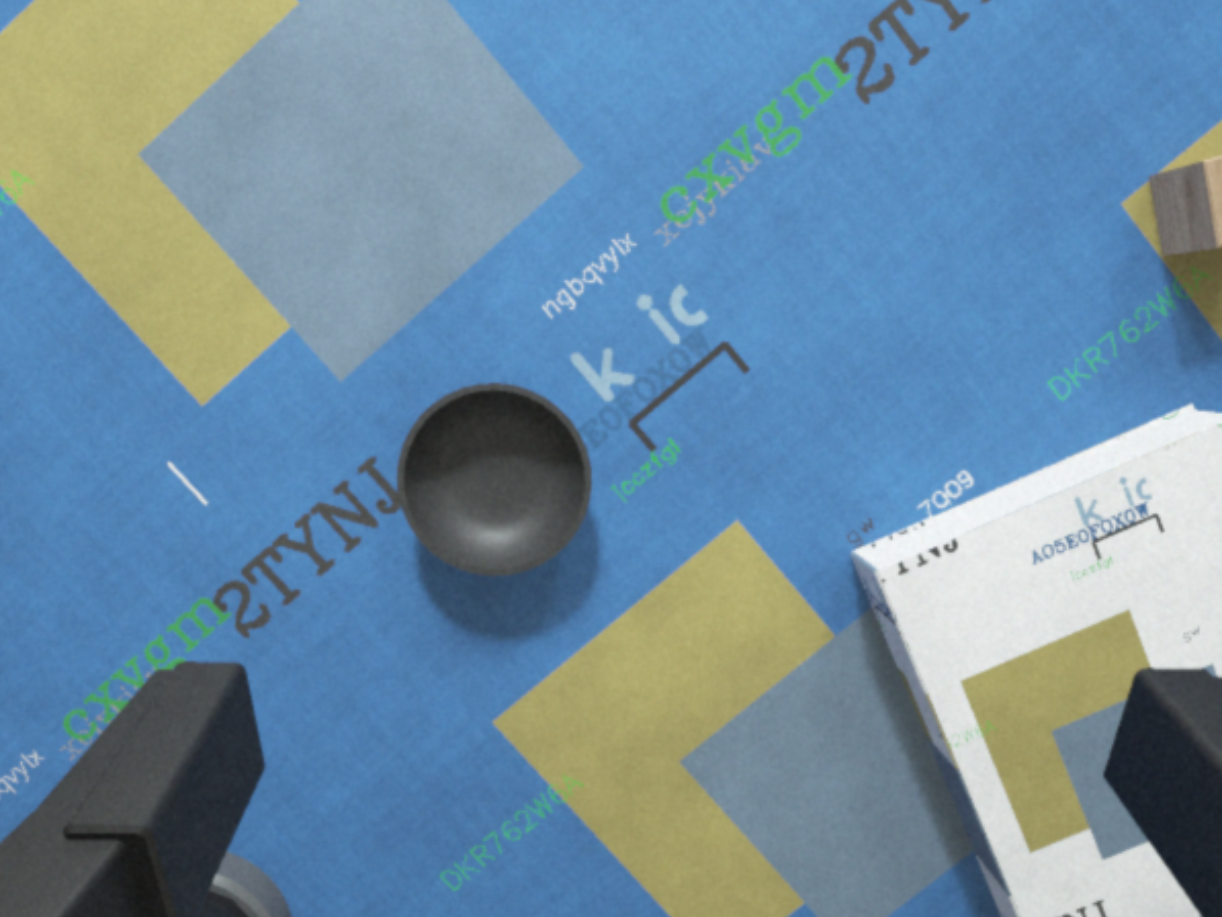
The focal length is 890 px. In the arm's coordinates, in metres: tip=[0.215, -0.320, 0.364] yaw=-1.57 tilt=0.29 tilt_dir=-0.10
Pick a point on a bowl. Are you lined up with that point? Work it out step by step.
Bowl: at (494, 479)
Going straight down, the gripper lands at: (596, 435)
Gap right in the image ≈ -0.046 m
Gap up in the image ≈ -0.020 m
Image right, in the arm's axes = (cos(yaw), sin(yaw)) = (cos(-1.57), sin(-1.57)) = (0.001, -1.000)
Image up, in the arm's axes = (-sin(yaw), cos(yaw)) = (1.000, 0.001)
Move = gap right × image right + gap up × image up = -0.046 × (0.001, -1.000) + (-0.020) × (1.000, 0.001) = (-0.020, 0.046) m
Goal = tip + move = (0.215, -0.320) + (-0.020, 0.046) = (0.195, -0.274) m
Length of the move = √((-0.020)² + 0.046²) = 0.050 m
Lined up (within 0.02 m)? 0.050 ≥ 0.02, so no
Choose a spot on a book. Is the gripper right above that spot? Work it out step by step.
Book: at (1053, 664)
Going straight down, the gripper lands at: (596, 435)
Gap right in the image ≈ 0.195 m
Gap up in the image ≈ -0.094 m
Image right, in the arm's axes = (cos(yaw), sin(yaw)) = (cos(-1.57), sin(-1.57)) = (0.001, -1.000)
Image up, in the arm's axes = (-sin(yaw), cos(yaw)) = (1.000, 0.001)
Move = gap right × image right + gap up × image up = 0.195 × (0.001, -1.000) + (-0.094) × (1.000, 0.001) = (-0.094, -0.195) m
Goal = tip + move = (0.215, -0.320) + (-0.094, -0.195) = (0.121, -0.515) m
Length of the move = √((-0.094)² + (-0.195)²) = 0.216 m
Lined up (within 0.02 m)? 0.216 ≥ 0.02, so no
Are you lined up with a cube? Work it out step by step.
Cube: at (1194, 205)
Going straight down, the gripper lands at: (596, 435)
Gap right in the image ≈ 0.243 m
Gap up in the image ≈ 0.097 m
Image right, in the arm's axes = (cos(yaw), sin(yaw)) = (cos(-1.57), sin(-1.57)) = (0.001, -1.000)
Image up, in the arm's axes = (-sin(yaw), cos(yaw)) = (1.000, 0.001)
Move = gap right × image right + gap up × image up = 0.243 × (0.001, -1.000) + 0.097 × (1.000, 0.001) = (0.097, -0.243) m
Goal = tip + move = (0.215, -0.320) + (0.097, -0.243) = (0.312, -0.563) m
Length of the move = √(0.097² + (-0.243)²) = 0.262 m
Lined up (within 0.02 m)? 0.262 ≥ 0.02, so no
